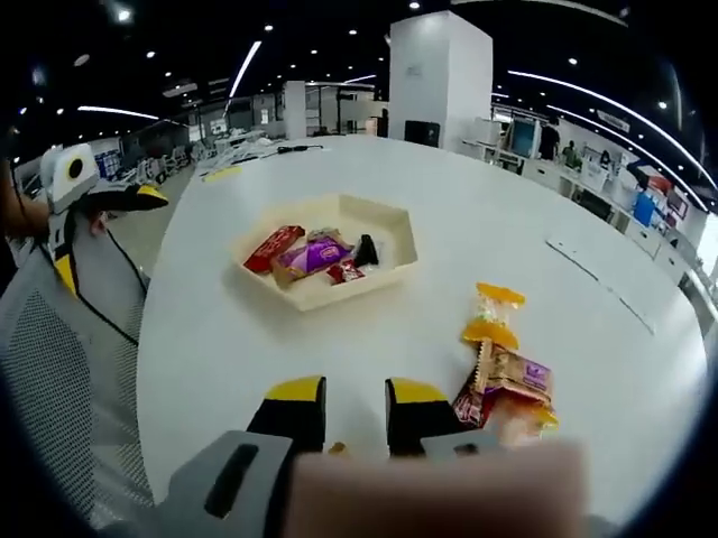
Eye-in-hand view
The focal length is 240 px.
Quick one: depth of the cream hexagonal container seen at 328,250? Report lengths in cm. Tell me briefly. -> Roughly 23.9 cm.
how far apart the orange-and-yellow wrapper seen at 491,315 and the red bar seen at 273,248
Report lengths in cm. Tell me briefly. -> I get 22.7 cm.
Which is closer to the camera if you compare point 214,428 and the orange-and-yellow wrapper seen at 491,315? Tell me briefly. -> Point 214,428 is closest.
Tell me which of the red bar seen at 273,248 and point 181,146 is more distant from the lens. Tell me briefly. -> Point 181,146 is the more distant one.
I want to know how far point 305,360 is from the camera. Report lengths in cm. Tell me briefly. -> Maybe 16.5 cm.
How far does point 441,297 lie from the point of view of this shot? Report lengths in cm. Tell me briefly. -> Maybe 21.5 cm.
